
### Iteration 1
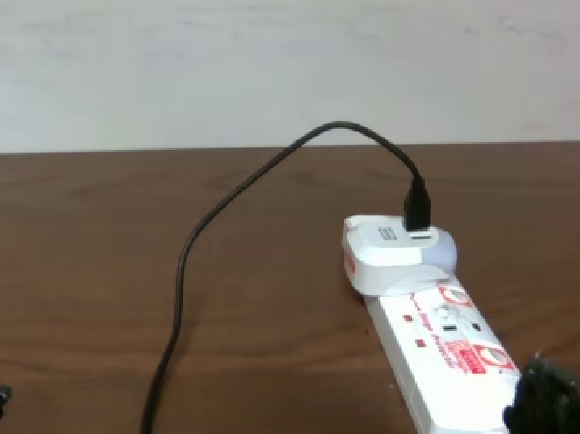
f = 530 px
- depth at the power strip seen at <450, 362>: 12.0in
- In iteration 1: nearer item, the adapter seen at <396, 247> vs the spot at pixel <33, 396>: the spot at pixel <33, 396>
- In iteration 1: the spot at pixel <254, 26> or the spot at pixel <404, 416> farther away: the spot at pixel <254, 26>

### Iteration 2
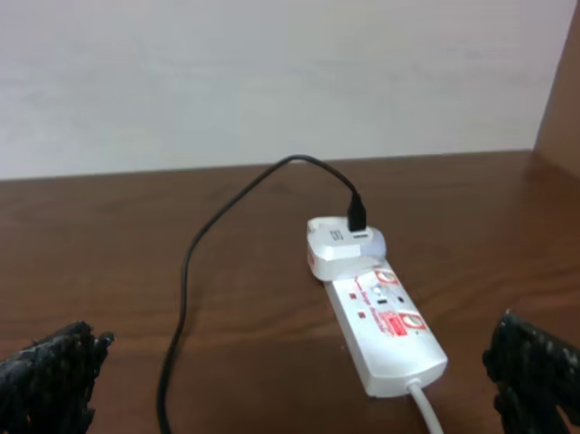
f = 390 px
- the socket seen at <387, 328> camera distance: 12.2in

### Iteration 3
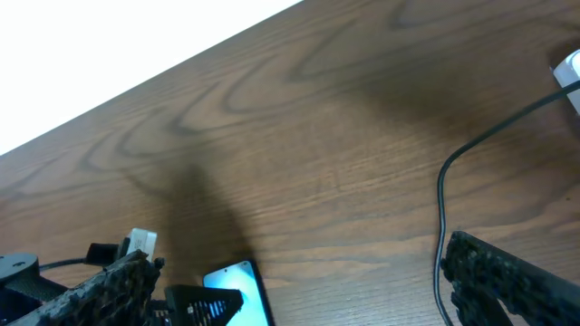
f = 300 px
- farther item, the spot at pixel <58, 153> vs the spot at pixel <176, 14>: the spot at pixel <58, 153>
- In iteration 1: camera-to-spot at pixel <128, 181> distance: 21.3in

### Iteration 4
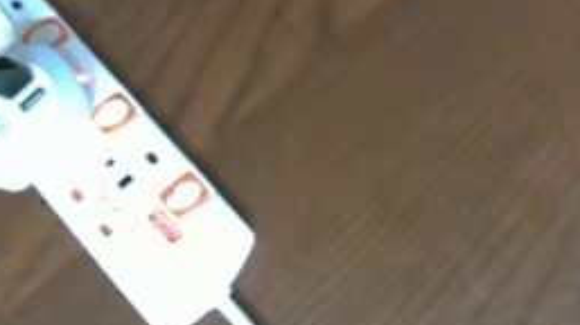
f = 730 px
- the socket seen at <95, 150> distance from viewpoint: 13.8in
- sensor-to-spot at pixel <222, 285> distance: 13.5in
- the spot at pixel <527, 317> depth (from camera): 14.6in

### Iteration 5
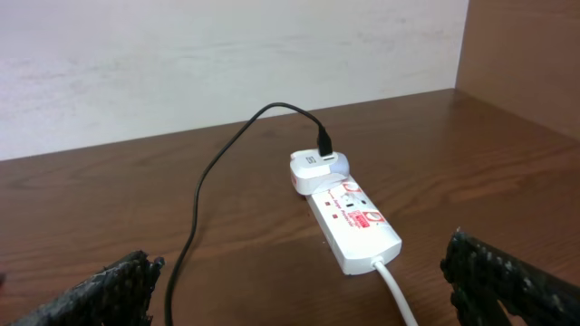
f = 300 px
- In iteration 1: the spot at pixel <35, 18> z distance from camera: 20.6in
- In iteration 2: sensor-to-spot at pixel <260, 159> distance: 24.6in
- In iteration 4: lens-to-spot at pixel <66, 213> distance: 13.6in
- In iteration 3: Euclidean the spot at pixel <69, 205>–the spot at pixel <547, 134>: 25.9in
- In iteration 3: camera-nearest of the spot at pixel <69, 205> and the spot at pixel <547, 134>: the spot at pixel <547, 134>
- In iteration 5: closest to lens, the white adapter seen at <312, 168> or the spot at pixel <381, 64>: the white adapter seen at <312, 168>
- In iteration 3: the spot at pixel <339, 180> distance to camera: 13.0in
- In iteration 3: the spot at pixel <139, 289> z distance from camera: 3.4in
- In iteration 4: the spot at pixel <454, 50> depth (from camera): 15.4in
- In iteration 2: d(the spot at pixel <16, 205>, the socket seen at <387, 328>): 19.6in
